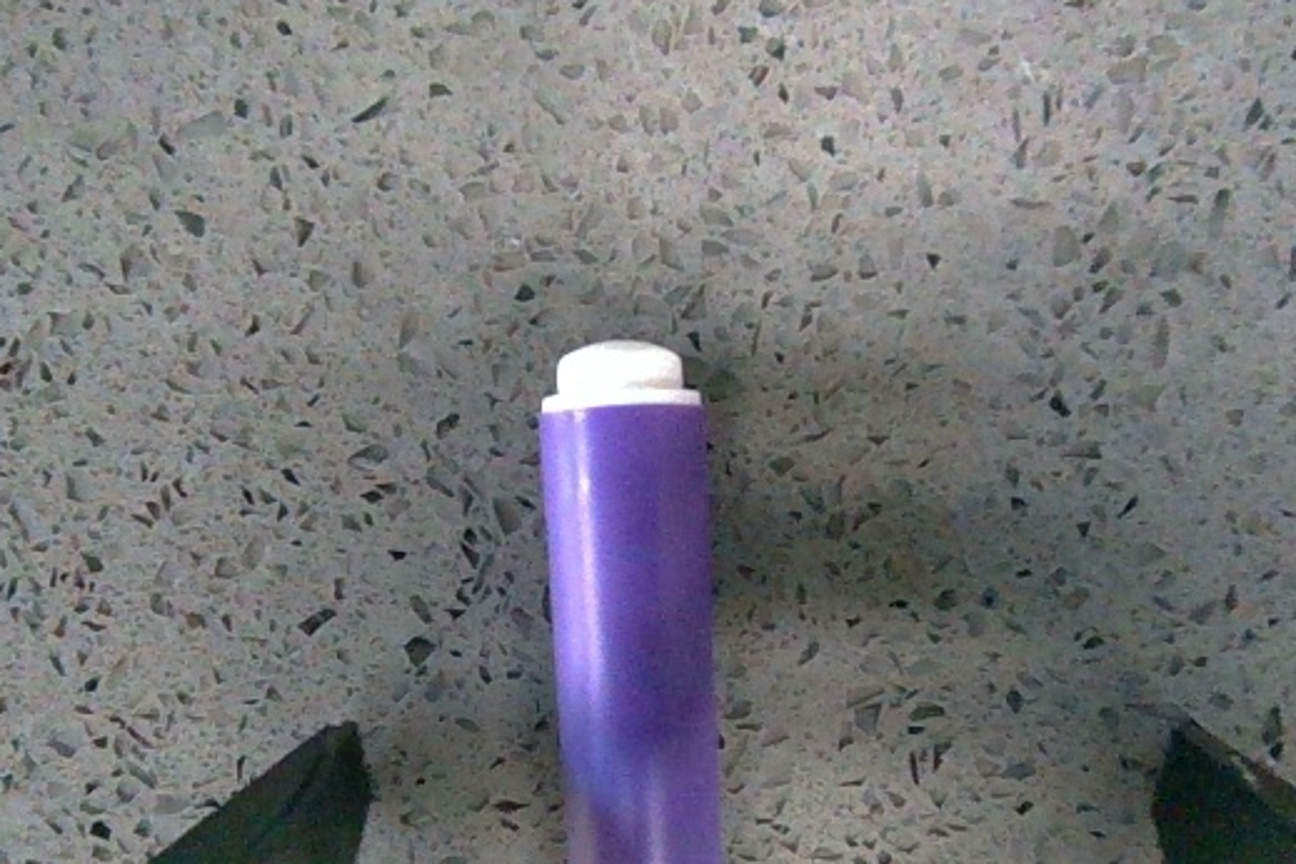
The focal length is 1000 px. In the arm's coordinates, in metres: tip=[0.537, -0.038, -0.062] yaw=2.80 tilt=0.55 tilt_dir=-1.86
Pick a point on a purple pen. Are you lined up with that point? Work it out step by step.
Purple pen: at (623, 425)
Going straight down, the gripper lands at: (744, 766)
Error right in the image ≈ -0.012 m
Error up in the image ≈ 0.032 m
Image right, in the arm's axes = (cos(yaw), sin(yaw)) = (cos(2.80), sin(2.80)) = (-0.942, 0.335)
Image up, in the arm's axes = (-sin(yaw), cos(yaw)) = (-0.335, -0.942)
Move = error right * image right + error up * image up = -0.012 * (-0.942, 0.335) + 0.032 * (-0.335, -0.942) = (0.001, -0.034) m
Goal = tip + move = (0.537, -0.038) + (0.001, -0.034) = (0.538, -0.072) m
Length of the move = sqrt(0.001^2 + (-0.034)^2) = 0.034 m
Lined up (within 0.02 m)? 0.034 >= 0.02, so no
